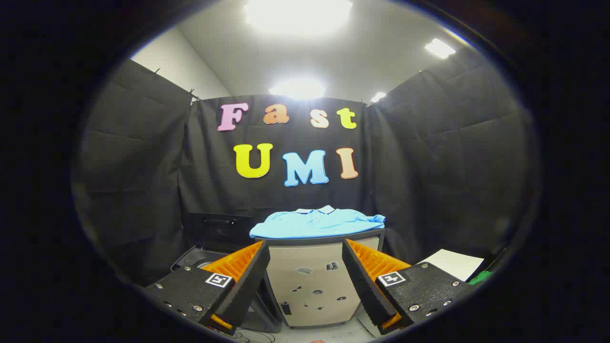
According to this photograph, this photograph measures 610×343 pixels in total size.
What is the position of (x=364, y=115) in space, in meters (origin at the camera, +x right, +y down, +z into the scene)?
(0.591, -0.770, 1.474)

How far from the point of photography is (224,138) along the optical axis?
1.187 metres

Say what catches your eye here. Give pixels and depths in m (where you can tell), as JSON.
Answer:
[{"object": "beige cabinet-like stand", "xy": [312, 281], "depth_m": 0.447}, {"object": "white sheet", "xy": [452, 263]}, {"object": "light blue polo shirt", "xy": [317, 224], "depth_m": 0.527}, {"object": "dark washing machine", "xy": [217, 238], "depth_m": 0.624}]

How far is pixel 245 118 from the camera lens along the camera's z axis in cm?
127.1

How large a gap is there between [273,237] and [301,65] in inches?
122.63

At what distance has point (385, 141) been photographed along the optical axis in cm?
118.2

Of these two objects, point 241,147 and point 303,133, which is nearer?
point 241,147

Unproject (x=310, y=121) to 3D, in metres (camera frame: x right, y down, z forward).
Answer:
(0.013, -0.606, 1.385)

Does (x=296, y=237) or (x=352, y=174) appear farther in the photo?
(x=352, y=174)

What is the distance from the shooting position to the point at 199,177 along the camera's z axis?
1.029m

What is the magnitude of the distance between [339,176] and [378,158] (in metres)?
0.389

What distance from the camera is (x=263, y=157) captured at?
4.146 feet

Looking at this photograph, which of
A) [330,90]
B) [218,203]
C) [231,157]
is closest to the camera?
[218,203]

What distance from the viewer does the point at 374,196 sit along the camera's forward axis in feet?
4.082

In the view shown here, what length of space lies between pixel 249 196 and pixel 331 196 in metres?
0.674

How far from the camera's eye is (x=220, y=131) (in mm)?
1179

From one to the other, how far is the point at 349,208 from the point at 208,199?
3.810ft

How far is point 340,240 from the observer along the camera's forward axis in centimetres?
43.1
